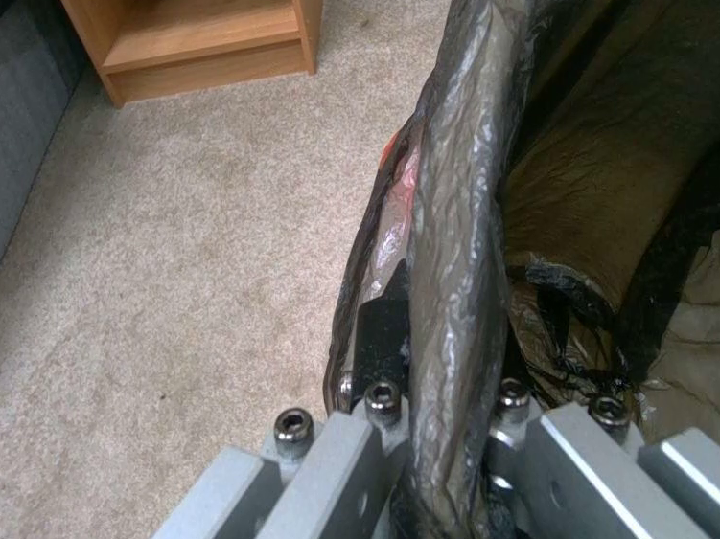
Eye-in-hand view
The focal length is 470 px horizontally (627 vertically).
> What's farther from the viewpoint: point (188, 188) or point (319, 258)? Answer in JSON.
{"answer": "point (188, 188)"}
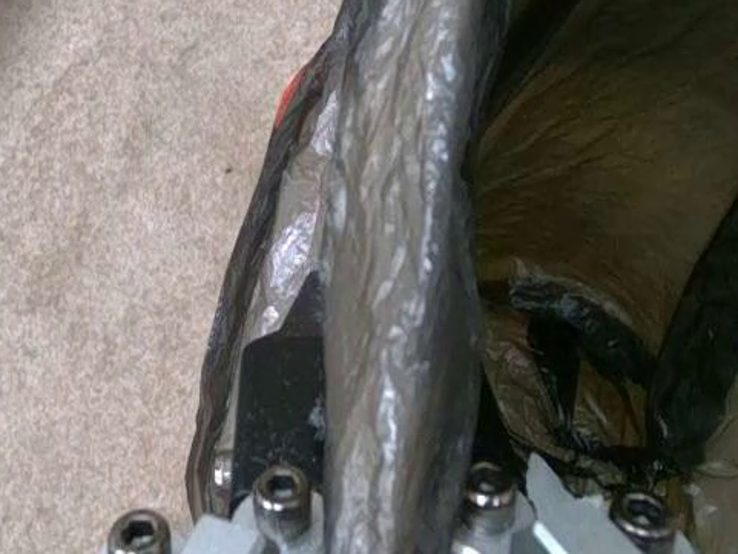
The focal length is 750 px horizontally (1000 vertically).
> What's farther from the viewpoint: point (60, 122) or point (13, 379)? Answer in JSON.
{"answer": "point (60, 122)"}
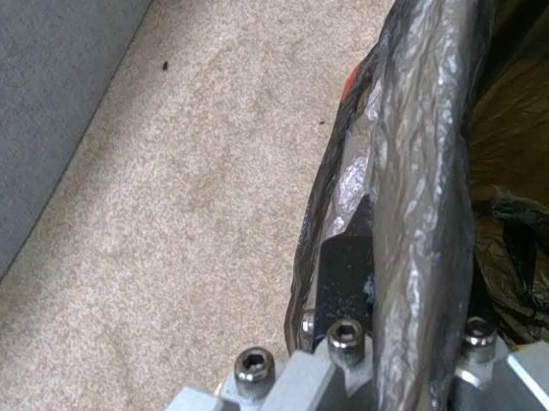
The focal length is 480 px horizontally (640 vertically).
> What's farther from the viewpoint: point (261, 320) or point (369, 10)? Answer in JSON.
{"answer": "point (369, 10)"}
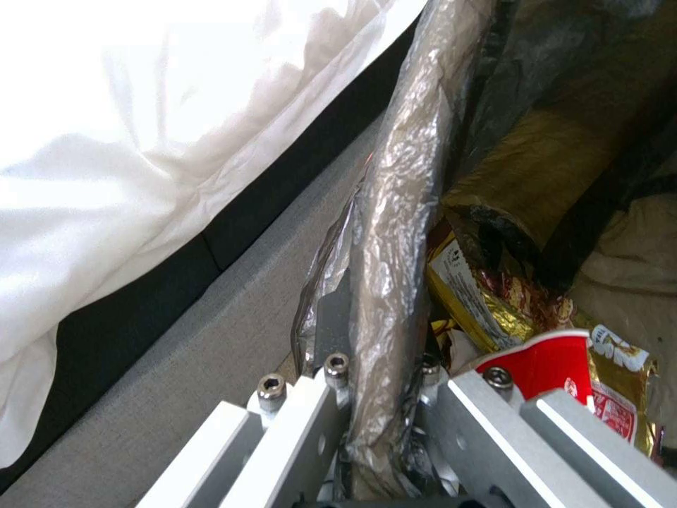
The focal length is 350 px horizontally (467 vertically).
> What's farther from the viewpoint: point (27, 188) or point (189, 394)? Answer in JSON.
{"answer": "point (189, 394)"}
